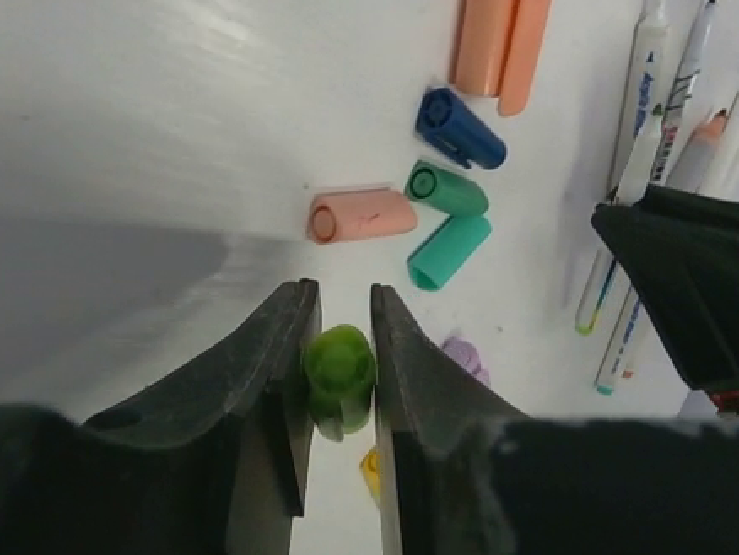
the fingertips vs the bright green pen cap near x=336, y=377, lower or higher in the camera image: higher
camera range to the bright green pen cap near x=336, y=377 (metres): 0.121
